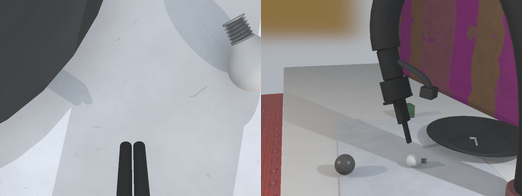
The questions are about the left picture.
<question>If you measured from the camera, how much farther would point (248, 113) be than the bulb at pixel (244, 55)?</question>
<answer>2.5 cm</answer>
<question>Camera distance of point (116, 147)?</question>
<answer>13.3 cm</answer>
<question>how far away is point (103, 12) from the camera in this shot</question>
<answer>12.4 cm</answer>
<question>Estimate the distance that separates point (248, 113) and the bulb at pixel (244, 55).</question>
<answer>4.2 cm</answer>
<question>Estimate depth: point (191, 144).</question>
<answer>13.4 cm</answer>
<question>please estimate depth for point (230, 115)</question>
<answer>13.3 cm</answer>
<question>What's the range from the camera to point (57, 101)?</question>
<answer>12.8 cm</answer>
